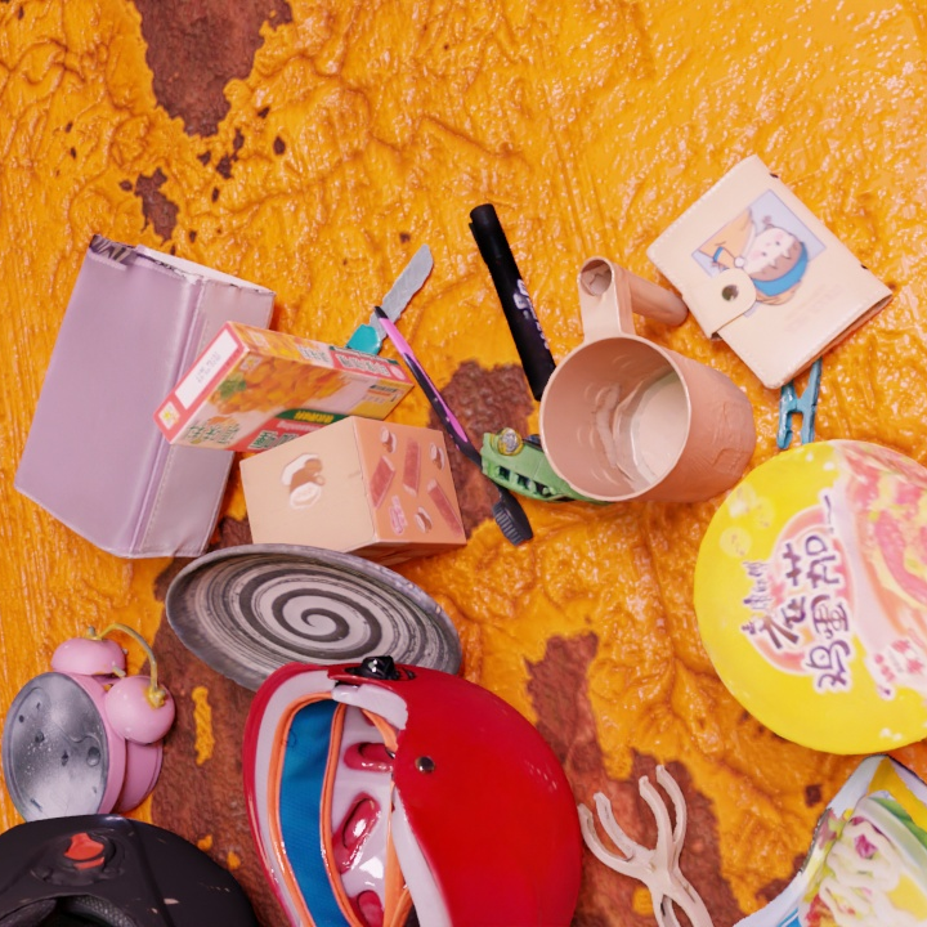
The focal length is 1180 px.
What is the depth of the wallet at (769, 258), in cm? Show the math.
Edges: (693, 202), (836, 346)
Actual size ≈ 11.0 cm
Apparent size = √((836 - 693)² + (346 - 202)²) = 203 px
Depth = focal length × actual size / apparent size = 1180 × 11.0 / 203 = 63.9 cm
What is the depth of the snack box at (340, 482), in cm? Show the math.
Edges: (243, 491), (455, 491)
Actual size ≈ 13.1 cm
Apparent size = 455 - 243 = 212 px
Depth = focal length × actual size / apparent size = 1180 × 13.1 / 212 = 72.9 cm
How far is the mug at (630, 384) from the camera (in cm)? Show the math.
Edges: (601, 257), (601, 501)
Actual size ≈ 13.1 cm
Apparent size = 501 - 257 = 244 px
Depth = focal length × actual size / apparent size = 1180 × 13.1 / 244 = 63.4 cm
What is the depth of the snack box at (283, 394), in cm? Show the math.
Edges: (153, 419), (412, 384)
Actual size ≈ 15.9 cm
Apparent size = √((412 - 153)² + (419 - 384)²) = 261 px
Depth = focal length × actual size / apparent size = 1180 × 15.9 / 261 = 71.9 cm
